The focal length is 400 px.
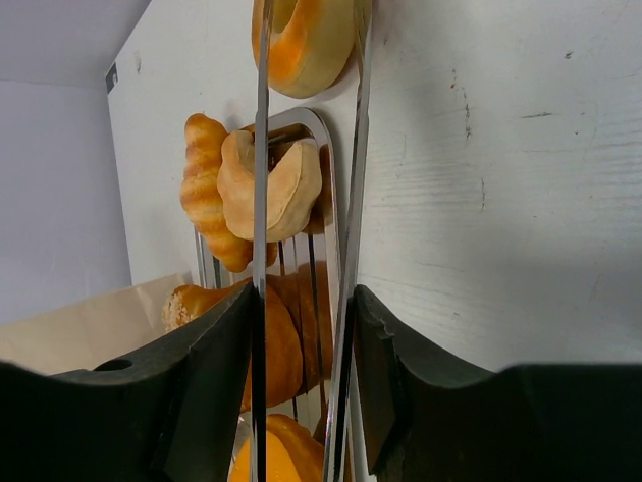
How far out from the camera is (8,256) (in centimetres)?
76.7

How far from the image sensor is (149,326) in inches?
18.55

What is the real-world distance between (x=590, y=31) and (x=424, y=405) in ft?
0.503

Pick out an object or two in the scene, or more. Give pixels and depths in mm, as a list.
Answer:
- bagel [306,37]: 209 mm

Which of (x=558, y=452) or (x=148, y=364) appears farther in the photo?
(x=148, y=364)

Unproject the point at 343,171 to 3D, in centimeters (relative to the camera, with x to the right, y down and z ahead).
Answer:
(1.5, -4.4, 25.4)

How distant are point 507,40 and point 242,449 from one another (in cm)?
30.6

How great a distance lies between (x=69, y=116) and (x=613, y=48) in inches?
37.13

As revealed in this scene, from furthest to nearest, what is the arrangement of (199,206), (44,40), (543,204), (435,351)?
(44,40) → (199,206) → (543,204) → (435,351)

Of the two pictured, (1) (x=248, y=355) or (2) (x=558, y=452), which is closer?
(2) (x=558, y=452)

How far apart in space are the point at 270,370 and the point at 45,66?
2.443 ft

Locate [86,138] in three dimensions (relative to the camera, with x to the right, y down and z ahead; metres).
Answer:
(-0.496, -0.217, 0.839)

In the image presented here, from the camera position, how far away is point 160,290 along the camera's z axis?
0.499 meters

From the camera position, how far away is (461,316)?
0.199 meters

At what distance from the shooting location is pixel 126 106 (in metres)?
0.695

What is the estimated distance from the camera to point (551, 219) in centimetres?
15.8

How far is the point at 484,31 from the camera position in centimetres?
17.0

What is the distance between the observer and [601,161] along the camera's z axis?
142 millimetres
